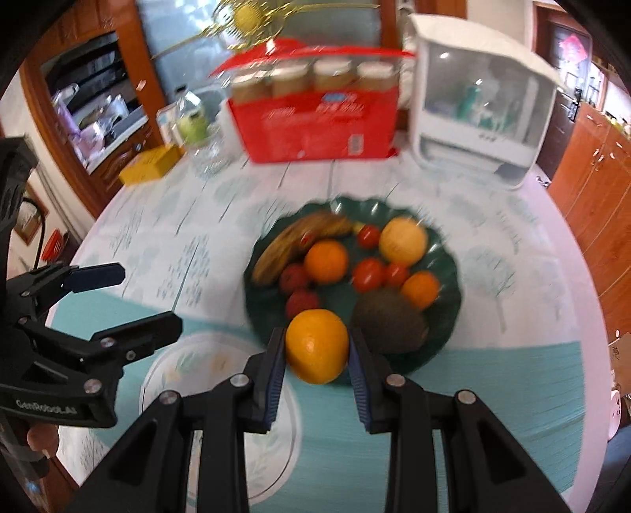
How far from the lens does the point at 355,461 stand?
169 millimetres

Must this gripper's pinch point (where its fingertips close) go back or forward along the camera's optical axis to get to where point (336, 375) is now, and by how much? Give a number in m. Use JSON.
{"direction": "back", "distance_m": 0.021}

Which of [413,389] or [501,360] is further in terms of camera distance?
[501,360]

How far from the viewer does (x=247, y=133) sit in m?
0.364

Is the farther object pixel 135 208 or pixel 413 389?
pixel 135 208

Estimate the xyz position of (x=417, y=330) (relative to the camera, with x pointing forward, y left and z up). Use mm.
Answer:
(187, -85, -50)

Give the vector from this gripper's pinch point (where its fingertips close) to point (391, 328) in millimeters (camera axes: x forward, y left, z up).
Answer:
(56, -59, -9)

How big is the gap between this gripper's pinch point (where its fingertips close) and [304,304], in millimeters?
102

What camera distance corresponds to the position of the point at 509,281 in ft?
0.814

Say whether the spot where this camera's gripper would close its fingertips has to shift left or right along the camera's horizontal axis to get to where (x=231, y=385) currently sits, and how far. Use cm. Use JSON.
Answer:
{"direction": "left", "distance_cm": 3.1}

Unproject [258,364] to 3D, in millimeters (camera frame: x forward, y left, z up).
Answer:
(91, 24, -38)

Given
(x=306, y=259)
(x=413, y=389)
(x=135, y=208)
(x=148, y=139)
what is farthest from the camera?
(x=148, y=139)

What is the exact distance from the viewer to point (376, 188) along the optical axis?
364mm

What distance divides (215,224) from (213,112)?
13.87 inches

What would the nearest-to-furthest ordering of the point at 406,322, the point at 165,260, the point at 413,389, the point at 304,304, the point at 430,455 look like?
the point at 430,455, the point at 413,389, the point at 406,322, the point at 304,304, the point at 165,260

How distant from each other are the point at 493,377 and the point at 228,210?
43.9 cm

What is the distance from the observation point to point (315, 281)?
25.7cm

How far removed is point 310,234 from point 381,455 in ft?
0.809

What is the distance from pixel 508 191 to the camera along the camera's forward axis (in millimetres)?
347

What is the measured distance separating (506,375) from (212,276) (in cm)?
38.4

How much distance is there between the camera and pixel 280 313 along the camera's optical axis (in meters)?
0.250

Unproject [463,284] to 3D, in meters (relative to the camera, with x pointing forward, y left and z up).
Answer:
(0.256, -0.180, -0.016)

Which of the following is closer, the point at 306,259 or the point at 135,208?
the point at 306,259

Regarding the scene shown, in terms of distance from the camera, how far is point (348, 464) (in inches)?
6.63

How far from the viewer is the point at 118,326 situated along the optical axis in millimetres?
82

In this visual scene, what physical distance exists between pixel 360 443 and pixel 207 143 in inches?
21.54

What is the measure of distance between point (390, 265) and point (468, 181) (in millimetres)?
287
